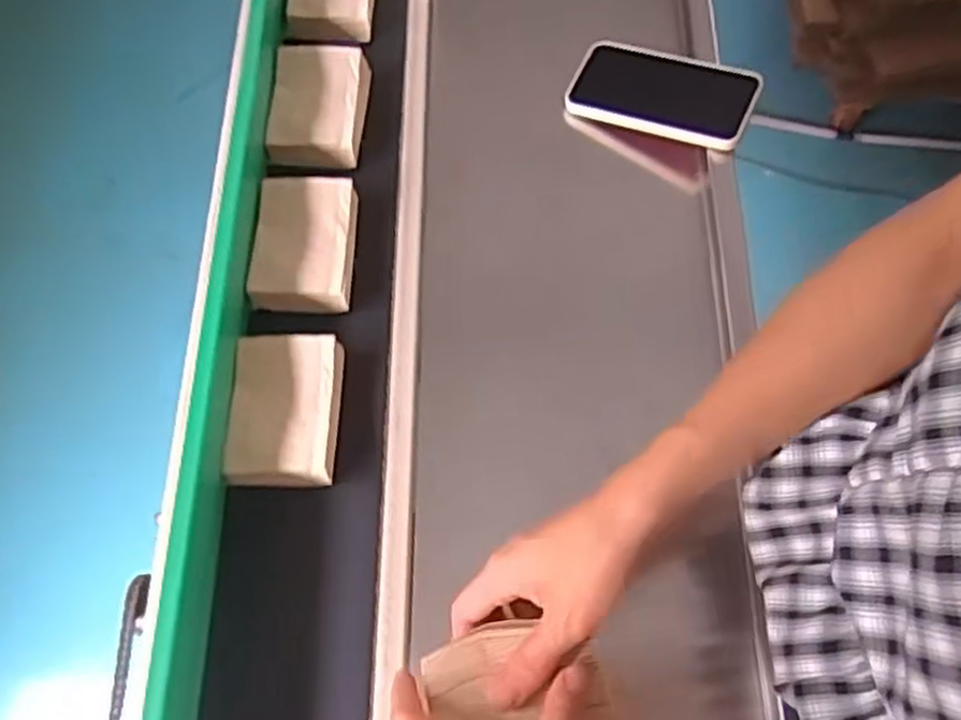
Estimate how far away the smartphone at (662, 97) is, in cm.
68.0
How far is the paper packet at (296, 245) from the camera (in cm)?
60.1
